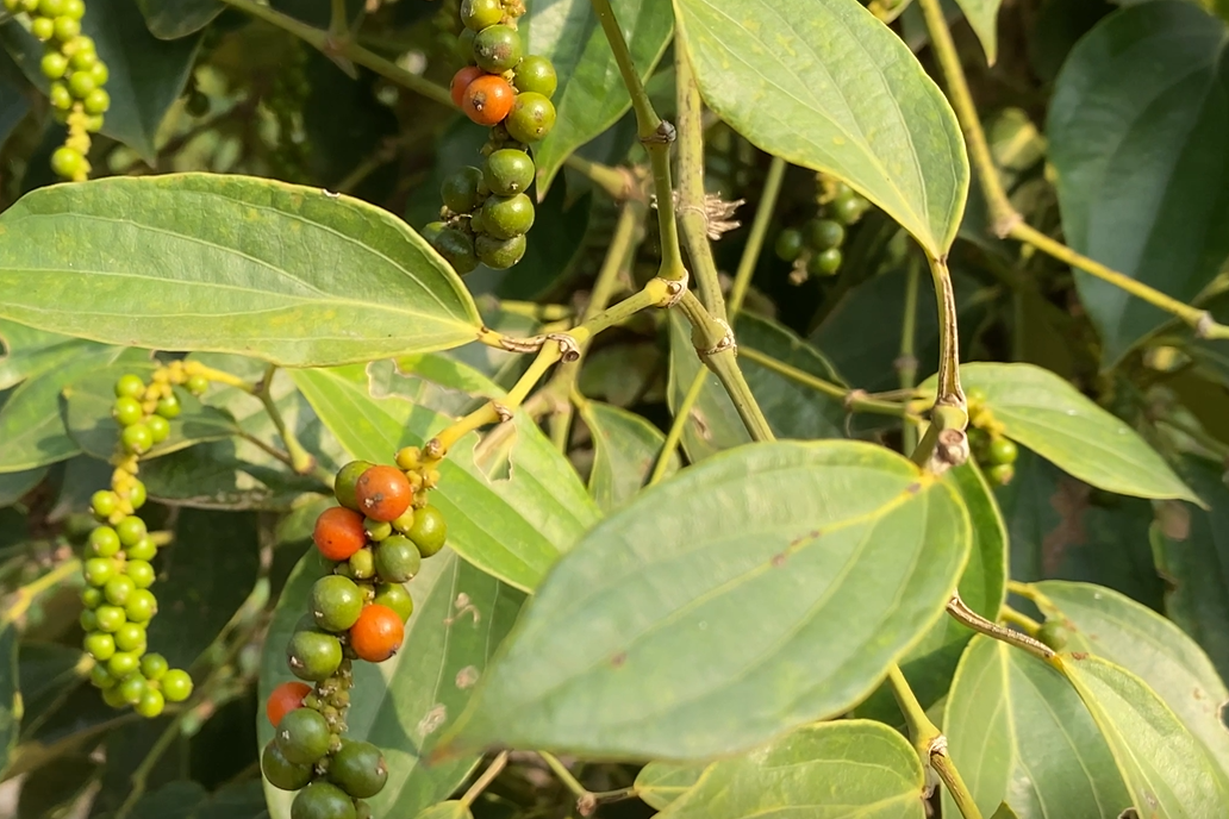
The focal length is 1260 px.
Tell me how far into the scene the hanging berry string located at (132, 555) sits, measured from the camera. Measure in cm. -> Maybe 31.3 cm.
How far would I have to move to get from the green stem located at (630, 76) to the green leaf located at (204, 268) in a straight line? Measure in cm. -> Straight line: 8.6 cm.
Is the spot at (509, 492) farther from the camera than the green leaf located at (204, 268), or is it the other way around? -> That would be the spot at (509, 492).
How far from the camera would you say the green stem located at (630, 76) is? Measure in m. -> I'd say 0.229 m.
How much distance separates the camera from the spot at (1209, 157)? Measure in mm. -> That's 387 mm.
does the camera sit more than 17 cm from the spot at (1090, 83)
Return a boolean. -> true
